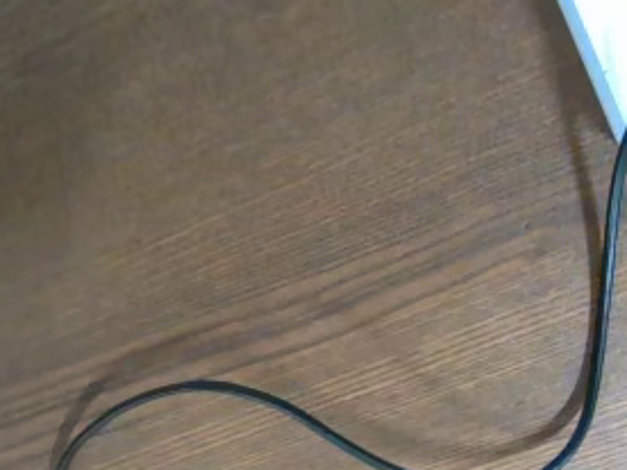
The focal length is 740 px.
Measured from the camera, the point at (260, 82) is 33.1 centimetres away.
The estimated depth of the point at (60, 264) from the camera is 34.5 centimetres.
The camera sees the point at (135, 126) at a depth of 34.0 centimetres.
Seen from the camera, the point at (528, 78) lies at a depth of 31.2 centimetres.
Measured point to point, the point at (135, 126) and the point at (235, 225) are 6.7 centimetres apart.
